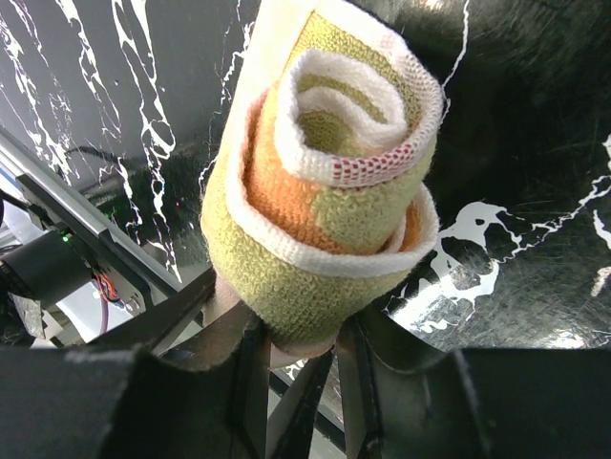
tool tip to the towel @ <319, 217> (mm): 73
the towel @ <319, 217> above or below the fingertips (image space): above
